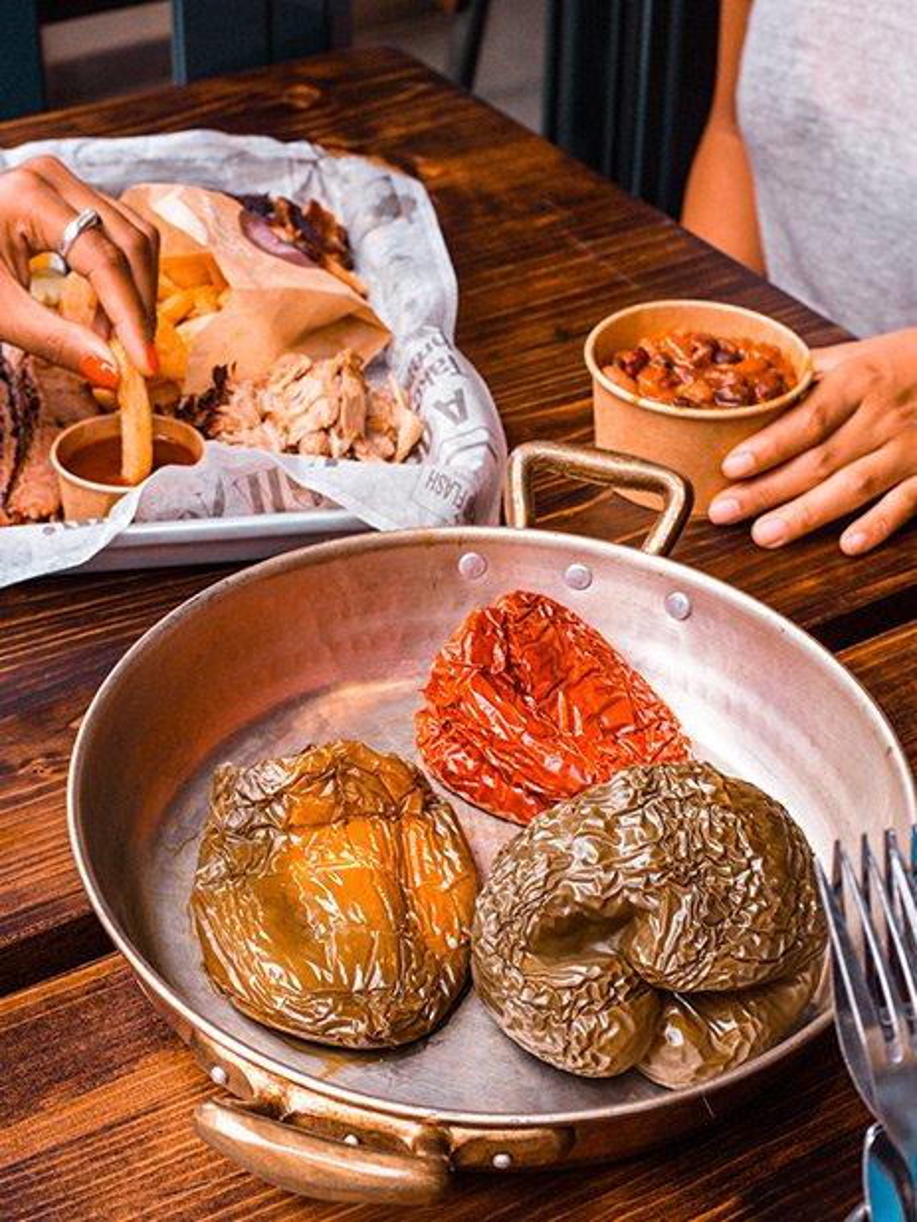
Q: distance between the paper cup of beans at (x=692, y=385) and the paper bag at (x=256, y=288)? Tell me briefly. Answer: Close to 9.4 inches.
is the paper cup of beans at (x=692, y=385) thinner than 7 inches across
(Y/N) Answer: Y
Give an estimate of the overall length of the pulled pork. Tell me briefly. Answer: Probably 4.4 inches.
